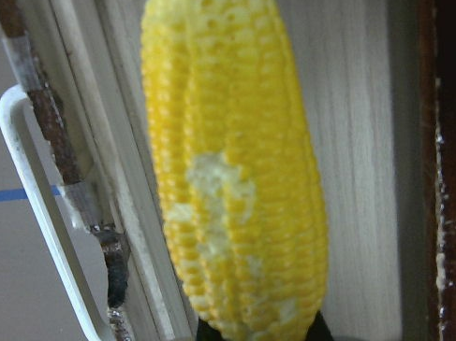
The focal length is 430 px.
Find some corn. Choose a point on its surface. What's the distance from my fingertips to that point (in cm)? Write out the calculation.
Where the fingertips would meet: at (256, 318), depth: about 16.0 cm
Corn: at (242, 201), depth: about 11.1 cm
Forward = object depth - fingertip depth = 11.1 - 16.0 = -4.9 cm
Right of the fingertips: about -0.7 cm
Down from the fingertips: about -4.8 cm
Distance = sqrt(forward^2 + right^2 + down^2) = sqrt((-4.9)^2 + (-0.7)^2 + (-4.8)^2) = 6.9 cm
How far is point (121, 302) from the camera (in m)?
0.208
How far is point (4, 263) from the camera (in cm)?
40.0
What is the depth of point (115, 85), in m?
0.189
